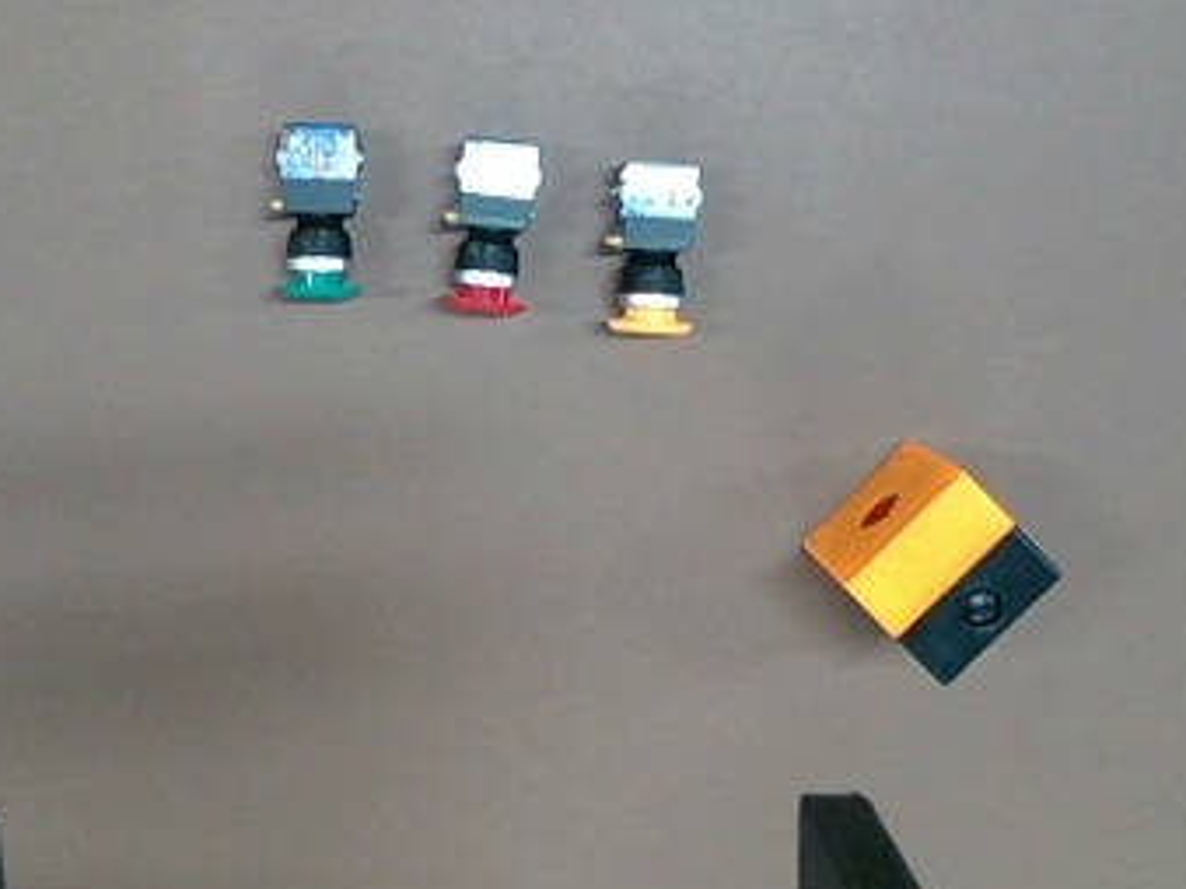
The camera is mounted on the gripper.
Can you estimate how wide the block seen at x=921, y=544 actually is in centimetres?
The width of the block seen at x=921, y=544 is 8.9 cm.
